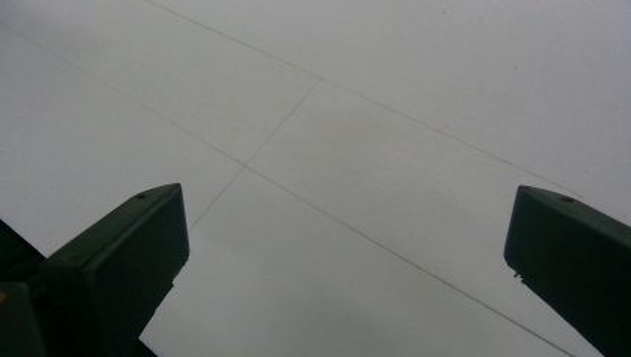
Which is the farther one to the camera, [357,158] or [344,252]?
[357,158]

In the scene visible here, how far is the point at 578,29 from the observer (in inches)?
10.60

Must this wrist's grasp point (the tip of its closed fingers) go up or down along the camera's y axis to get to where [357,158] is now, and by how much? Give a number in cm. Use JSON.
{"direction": "up", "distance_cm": 1.9}

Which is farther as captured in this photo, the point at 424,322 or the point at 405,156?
the point at 405,156

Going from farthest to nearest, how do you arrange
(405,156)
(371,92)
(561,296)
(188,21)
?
(188,21), (371,92), (405,156), (561,296)

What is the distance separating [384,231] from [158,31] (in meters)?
0.254

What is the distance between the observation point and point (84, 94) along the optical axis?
0.805 feet

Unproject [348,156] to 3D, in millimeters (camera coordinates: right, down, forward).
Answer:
(22, -14, 213)

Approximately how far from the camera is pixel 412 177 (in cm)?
20.5

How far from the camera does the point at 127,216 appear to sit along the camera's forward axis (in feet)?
0.241

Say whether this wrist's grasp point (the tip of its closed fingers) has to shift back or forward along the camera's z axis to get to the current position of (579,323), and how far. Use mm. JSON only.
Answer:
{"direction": "back", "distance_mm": 45}

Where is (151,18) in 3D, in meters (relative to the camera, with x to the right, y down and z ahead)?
(-0.147, -0.143, 0.288)

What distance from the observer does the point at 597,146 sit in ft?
0.700

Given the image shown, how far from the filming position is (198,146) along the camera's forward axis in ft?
0.721

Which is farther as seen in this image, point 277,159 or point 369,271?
point 277,159

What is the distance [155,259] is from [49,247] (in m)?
0.162

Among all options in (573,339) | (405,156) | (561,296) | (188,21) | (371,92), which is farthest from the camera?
(188,21)

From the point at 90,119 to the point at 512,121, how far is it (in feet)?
0.990

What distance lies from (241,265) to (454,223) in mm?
125

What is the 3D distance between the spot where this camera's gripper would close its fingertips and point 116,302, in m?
0.071

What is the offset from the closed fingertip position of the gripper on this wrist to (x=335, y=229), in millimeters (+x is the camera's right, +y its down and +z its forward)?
(3, 24, 77)

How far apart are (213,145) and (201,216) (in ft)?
0.171

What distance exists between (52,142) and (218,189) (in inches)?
5.05

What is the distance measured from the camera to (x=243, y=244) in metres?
0.187

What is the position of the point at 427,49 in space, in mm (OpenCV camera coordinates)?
(91, -104, 261)

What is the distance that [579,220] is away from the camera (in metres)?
0.066

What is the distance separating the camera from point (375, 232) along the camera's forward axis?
18.8cm
